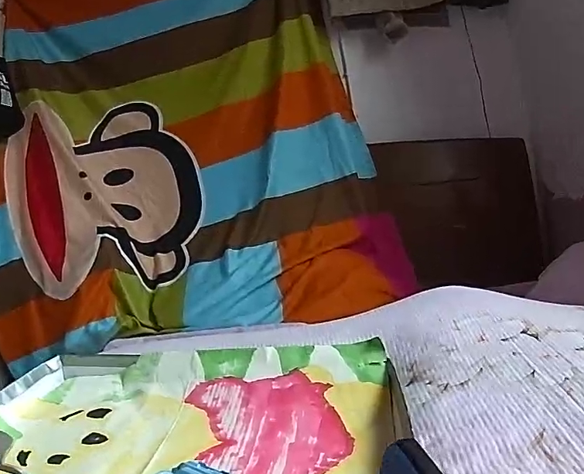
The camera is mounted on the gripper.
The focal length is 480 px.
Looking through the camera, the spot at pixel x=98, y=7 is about 1.61 m away.
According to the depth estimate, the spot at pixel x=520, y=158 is 1.64 m from the camera.
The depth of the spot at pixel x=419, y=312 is 0.51 m.
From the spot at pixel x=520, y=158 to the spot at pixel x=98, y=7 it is 1.68 m.
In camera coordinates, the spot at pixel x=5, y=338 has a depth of 1.25 m.
